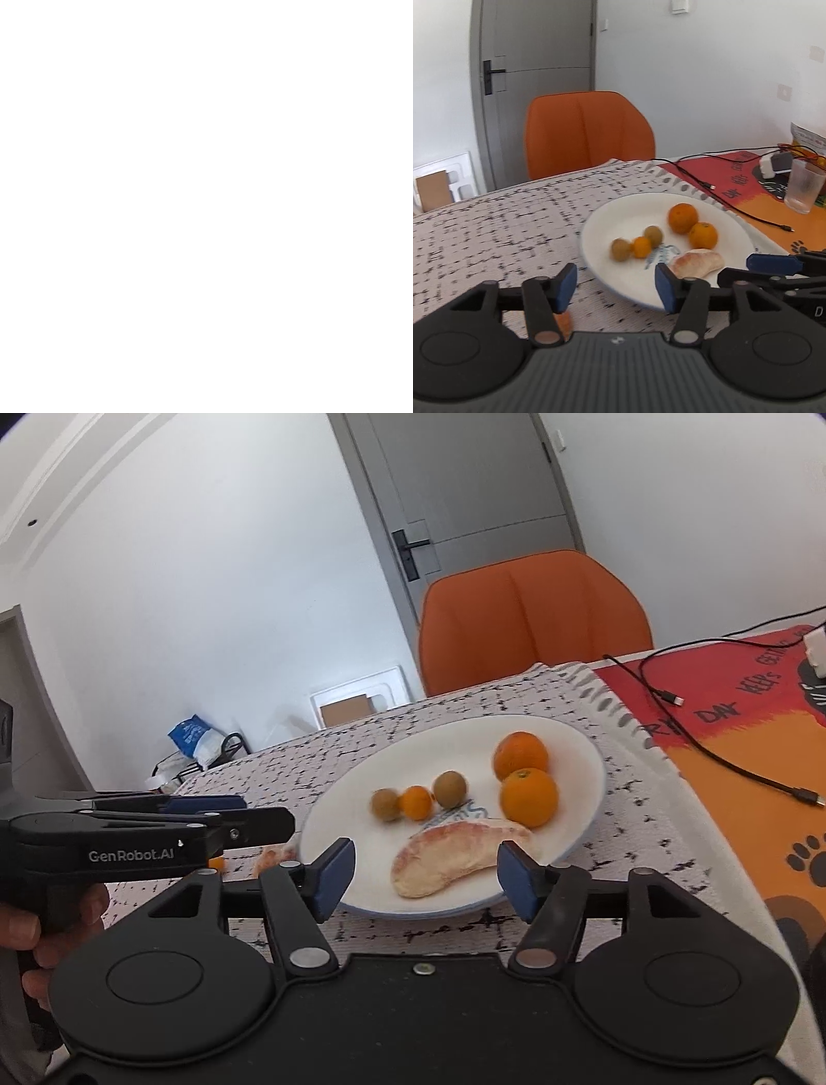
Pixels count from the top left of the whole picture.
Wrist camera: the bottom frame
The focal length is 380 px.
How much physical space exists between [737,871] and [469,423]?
1.81 m

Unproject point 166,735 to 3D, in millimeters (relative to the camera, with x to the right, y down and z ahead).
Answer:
(-1549, -109, 1938)

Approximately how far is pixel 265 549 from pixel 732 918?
191.6cm

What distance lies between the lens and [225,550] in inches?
58.37

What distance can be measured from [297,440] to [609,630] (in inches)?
62.83

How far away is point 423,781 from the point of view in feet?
1.03

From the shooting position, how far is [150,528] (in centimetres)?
138.7

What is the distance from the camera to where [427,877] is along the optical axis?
210 millimetres

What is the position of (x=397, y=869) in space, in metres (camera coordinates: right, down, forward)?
(-0.016, 0.067, 0.219)

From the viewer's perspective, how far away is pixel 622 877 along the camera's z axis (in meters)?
0.18

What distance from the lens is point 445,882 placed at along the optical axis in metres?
0.21

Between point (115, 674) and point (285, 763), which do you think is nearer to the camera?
point (285, 763)

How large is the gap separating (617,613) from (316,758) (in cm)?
61.3

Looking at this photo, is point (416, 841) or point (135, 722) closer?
point (416, 841)

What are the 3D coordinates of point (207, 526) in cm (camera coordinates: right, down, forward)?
(-105.6, -111.3, 141.6)

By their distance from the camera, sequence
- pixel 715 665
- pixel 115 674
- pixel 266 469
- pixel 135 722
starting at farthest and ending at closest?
1. pixel 135 722
2. pixel 115 674
3. pixel 266 469
4. pixel 715 665

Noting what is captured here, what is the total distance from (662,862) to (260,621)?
1.87 m

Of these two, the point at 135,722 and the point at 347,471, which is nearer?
the point at 347,471

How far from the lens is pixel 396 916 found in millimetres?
163

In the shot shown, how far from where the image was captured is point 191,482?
1.29 meters

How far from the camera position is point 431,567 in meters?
1.51

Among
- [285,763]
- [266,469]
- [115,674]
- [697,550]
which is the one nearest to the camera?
[285,763]

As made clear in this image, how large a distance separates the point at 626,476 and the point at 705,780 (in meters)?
1.13
